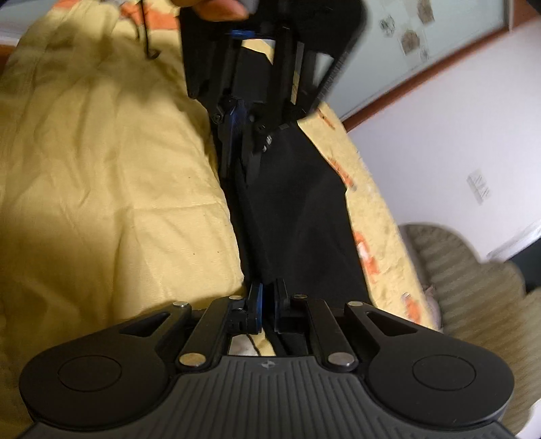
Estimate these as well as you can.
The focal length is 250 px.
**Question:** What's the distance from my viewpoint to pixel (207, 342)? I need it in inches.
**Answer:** 2.5 inches

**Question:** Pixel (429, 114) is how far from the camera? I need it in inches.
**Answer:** 47.5 inches

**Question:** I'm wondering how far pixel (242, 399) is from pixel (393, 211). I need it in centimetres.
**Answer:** 148.2 centimetres

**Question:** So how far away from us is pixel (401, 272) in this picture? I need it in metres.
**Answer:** 0.543 metres

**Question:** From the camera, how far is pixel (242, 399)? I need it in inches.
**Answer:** 1.7 inches

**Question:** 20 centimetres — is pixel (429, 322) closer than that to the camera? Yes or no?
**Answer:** no

